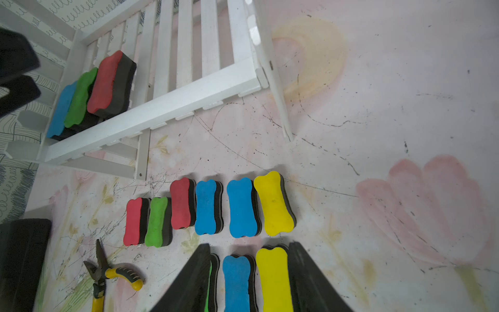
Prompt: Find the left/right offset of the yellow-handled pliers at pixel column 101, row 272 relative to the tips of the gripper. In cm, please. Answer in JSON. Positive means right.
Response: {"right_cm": -25.3}

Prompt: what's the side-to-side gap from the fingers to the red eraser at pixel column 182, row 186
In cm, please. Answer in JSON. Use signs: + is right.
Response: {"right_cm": -10.5}

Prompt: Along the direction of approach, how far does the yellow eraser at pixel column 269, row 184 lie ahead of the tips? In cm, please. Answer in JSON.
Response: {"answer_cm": 12.3}

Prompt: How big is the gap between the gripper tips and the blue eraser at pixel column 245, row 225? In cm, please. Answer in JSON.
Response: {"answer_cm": 13.5}

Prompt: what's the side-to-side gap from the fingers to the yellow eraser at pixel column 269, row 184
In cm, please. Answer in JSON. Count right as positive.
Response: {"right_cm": 2.8}

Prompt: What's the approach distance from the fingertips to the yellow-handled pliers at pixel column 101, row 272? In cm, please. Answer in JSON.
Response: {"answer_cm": 11.9}

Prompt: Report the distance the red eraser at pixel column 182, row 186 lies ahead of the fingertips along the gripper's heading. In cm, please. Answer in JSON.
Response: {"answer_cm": 16.5}

